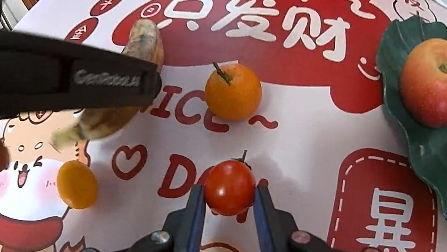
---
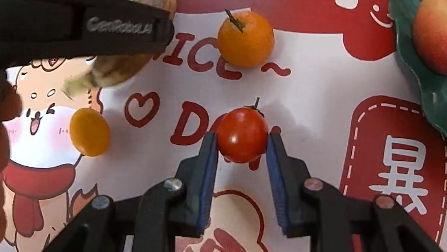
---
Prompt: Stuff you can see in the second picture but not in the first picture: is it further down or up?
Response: Down

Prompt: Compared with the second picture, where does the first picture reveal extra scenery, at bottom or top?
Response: Top

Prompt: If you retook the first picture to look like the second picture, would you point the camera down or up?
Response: Down

